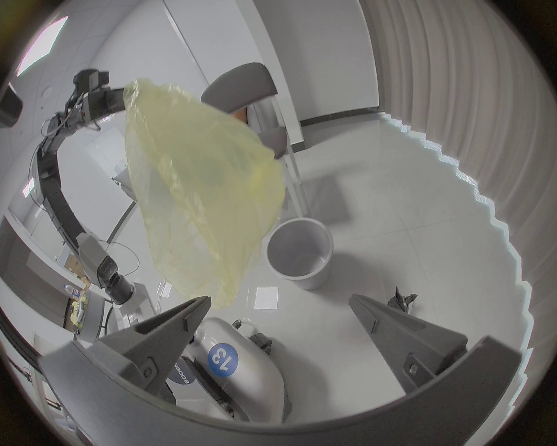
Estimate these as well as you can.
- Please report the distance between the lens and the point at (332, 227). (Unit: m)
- roughly 0.747 m
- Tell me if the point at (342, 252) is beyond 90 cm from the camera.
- nope
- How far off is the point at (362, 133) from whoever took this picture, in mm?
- roughly 1253 mm
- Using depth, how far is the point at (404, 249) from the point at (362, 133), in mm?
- roughly 1272 mm
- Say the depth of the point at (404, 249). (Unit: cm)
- roughly 54.1 cm
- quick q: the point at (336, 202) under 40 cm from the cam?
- nope
